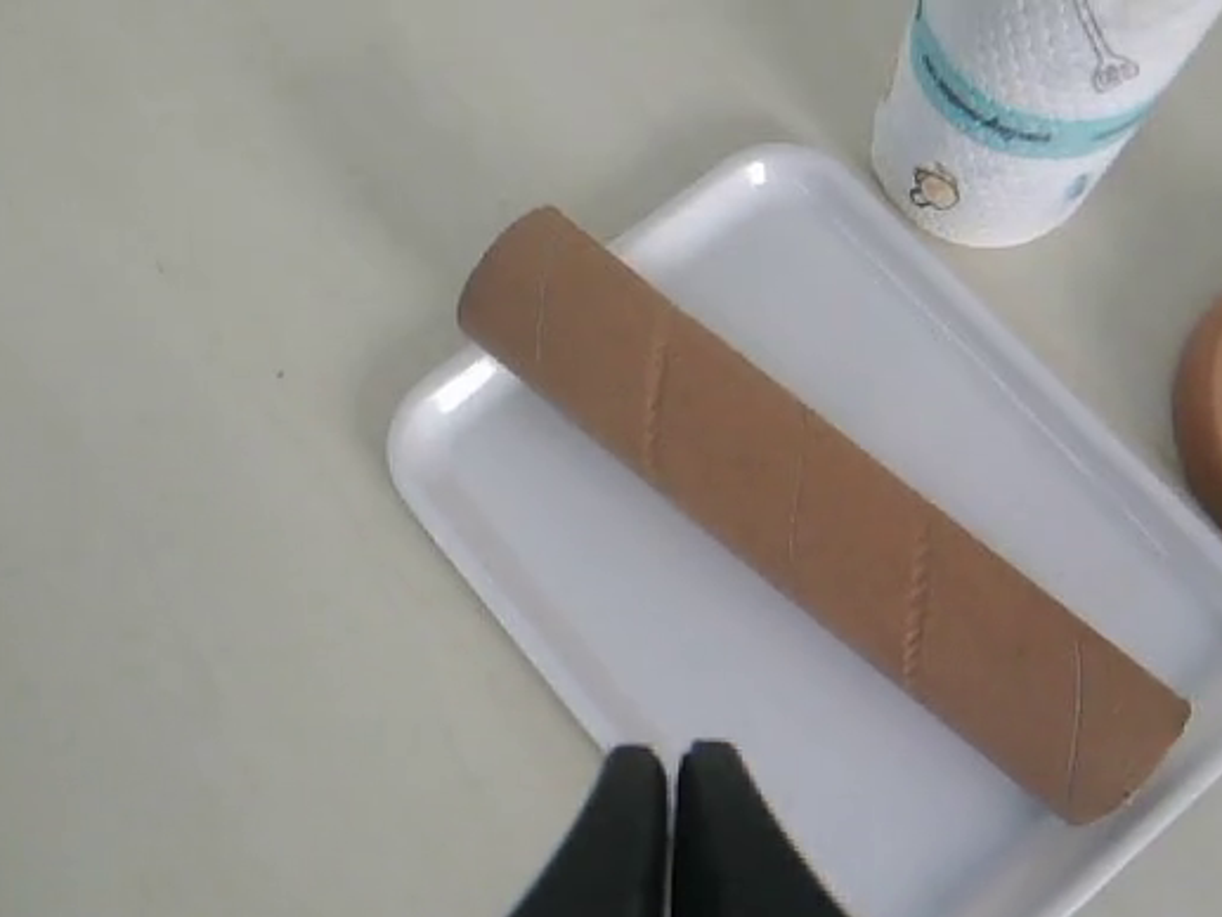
**To push the empty cardboard tube aside, should the gripper travel along the left or right part of the frame?**
right

**Would a gripper nudging the empty cardboard tube straight to the image's closest side edge push it left or right?**
right

